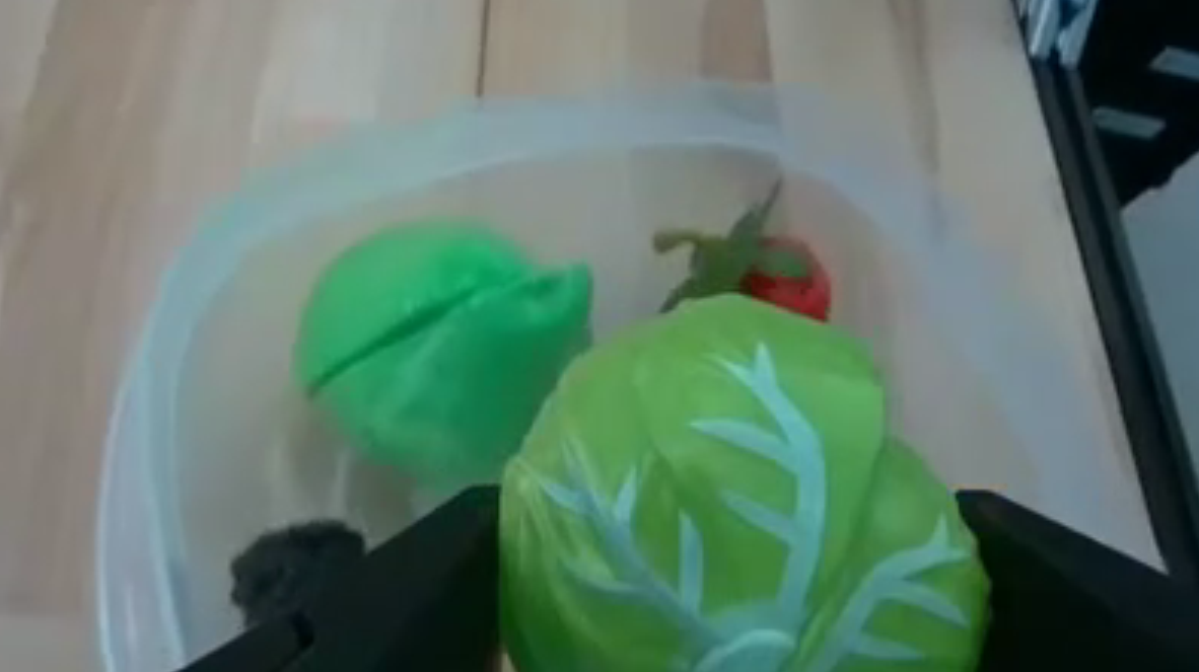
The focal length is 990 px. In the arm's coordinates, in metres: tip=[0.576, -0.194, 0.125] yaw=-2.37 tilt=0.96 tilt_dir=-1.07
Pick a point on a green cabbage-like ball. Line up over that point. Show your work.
Green cabbage-like ball: at (741, 561)
Spot straight below the gripper: (729, 531)
Offset right in the image ≈ -0.009 m
Offset up in the image ≈ -0.011 m
Image right, in the arm's axes = (cos(yaw), sin(yaw)) = (cos(-2.37), sin(-2.37)) = (-0.717, -0.697)
Image up, in the arm's axes = (-sin(yaw), cos(yaw)) = (0.697, -0.717)
Move = offset right * image right + offset up * image up = -0.009 * (-0.717, -0.697) + (-0.011) * (0.697, -0.717) = (-0.001, 0.014) m
Goal = tip + move = (0.576, -0.194) + (-0.001, 0.014) = (0.575, -0.180) m
Distance to move = sqrt((-0.001)^2 + 0.014^2) = 0.014 m
Lined up before moving (within 0.02 m)? 0.014 < 0.02, so yes
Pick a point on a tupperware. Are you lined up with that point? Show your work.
Tupperware: at (156, 412)
Spot straight below the gripper: (729, 531)
Offset right in the image ≈ -0.079 m
Offset up in the image ≈ 0.064 m
Image right, in the arm's axes = (cos(yaw), sin(yaw)) = (cos(-2.37), sin(-2.37)) = (-0.717, -0.697)
Image up, in the arm's axes = (-sin(yaw), cos(yaw)) = (0.697, -0.717)
Move = offset right * image right + offset up * image up = -0.079 * (-0.717, -0.697) + 0.064 * (0.697, -0.717) = (0.101, 0.009) m
Goal = tip + move = (0.576, -0.194) + (0.101, 0.009) = (0.677, -0.185) m
Distance to move = sqrt(0.101^2 + 0.009^2) = 0.101 m
Lined up (within 0.02 m)? 0.101 >= 0.02, so no
